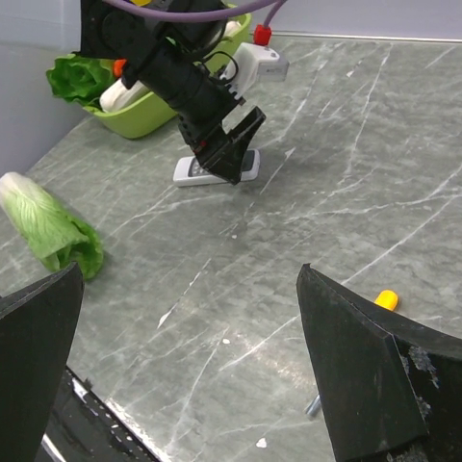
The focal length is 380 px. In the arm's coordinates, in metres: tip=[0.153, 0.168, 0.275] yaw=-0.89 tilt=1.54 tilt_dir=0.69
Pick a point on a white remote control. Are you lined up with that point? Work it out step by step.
White remote control: pixel (189, 173)
Where the gripper would land if lowered straight down: (300, 419)
Gap right in the image ≈ -0.116 m
Gap up in the image ≈ 0.351 m
Image right, in the arm's axes = (cos(yaw), sin(yaw)) = (cos(-0.89), sin(-0.89)) = (0.629, -0.777)
Image up, in the arm's axes = (-sin(yaw), cos(yaw)) = (0.777, 0.629)
Move = gap right * image right + gap up * image up = -0.116 * (0.629, -0.777) + 0.351 * (0.777, 0.629) = (0.200, 0.311) m
New position = tip + move = (0.153, 0.168) + (0.200, 0.311) = (0.353, 0.479) m
Length of the move = sqrt(0.200^2 + 0.311^2) = 0.370 m
Lined up (within 0.02 m)? 0.370 >= 0.02, so no
